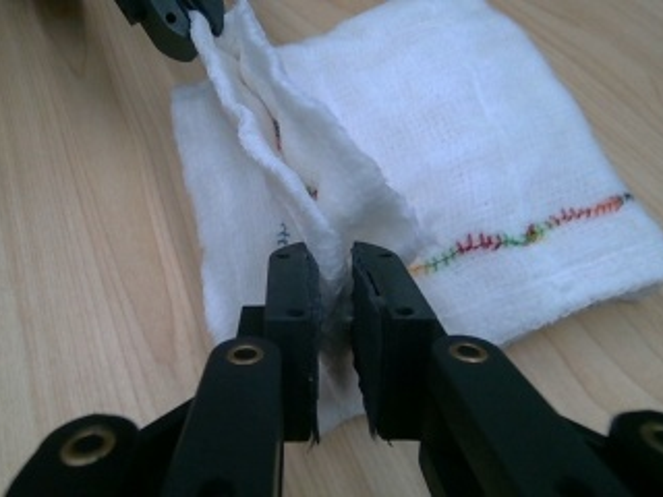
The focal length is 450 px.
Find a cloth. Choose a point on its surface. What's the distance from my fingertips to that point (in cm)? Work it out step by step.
Where the fingertips would meet: pixel (329, 274), depth ≈ 11.2 cm
Cloth: pixel (390, 133), depth ≈ 14.2 cm
Forward = object depth - fingertip depth = 14.2 - 11.2 = 3.0 cm
Right of the fingertips ≈ 2.2 cm
Down from the fingertips ≈ -4.3 cm
Straight-line distance = √(forward² + right² + down²) = √(3.0² + 2.2² + (-4.3)²) = 5.7 cm
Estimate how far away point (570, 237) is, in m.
0.13
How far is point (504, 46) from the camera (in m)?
0.15
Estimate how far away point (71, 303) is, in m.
0.14
